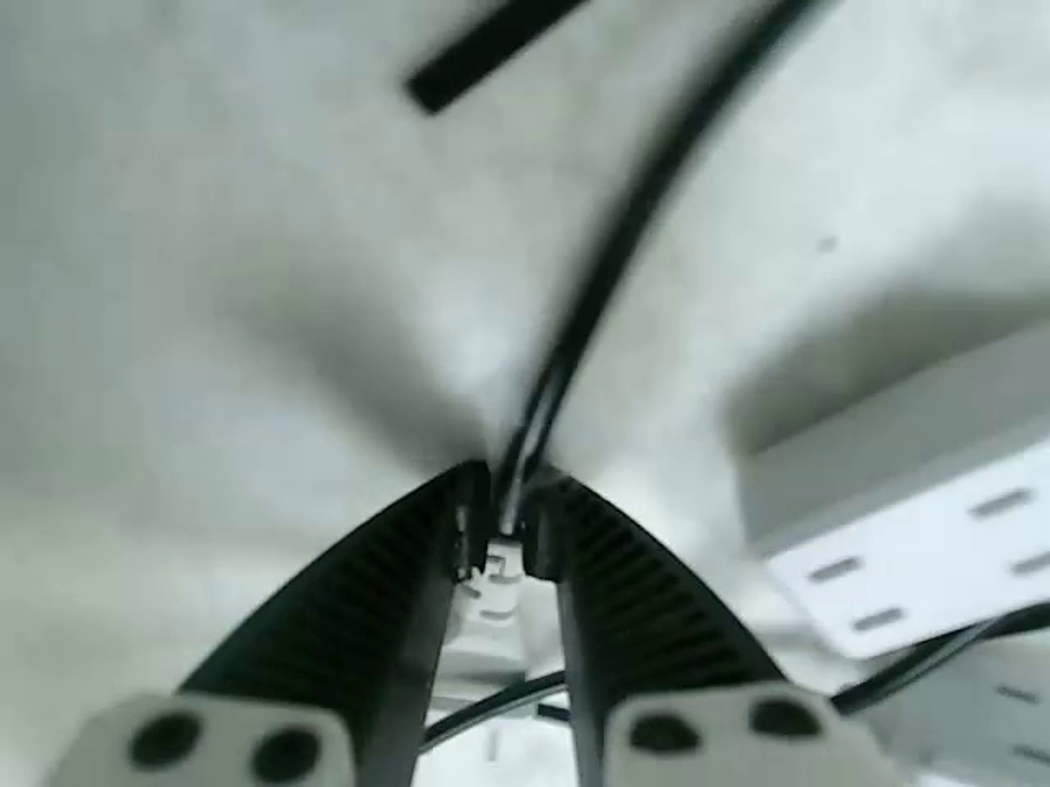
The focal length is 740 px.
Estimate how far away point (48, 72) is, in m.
0.092
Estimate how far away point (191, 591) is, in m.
0.138
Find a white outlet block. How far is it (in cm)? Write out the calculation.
Pixel: (919, 527)
Endpoints: (884, 388), (963, 625)
Apparent size = sqrt((963 - 884)^2 + (625 - 388)^2) = 250 px
True size: about 3.6 cm
Distance from the camera = focal length * true size / apparent size = 740 * 3.6 / 250 = 10.7 cm
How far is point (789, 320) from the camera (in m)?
0.101
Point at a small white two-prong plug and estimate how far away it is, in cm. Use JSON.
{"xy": [488, 592], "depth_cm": 12.9}
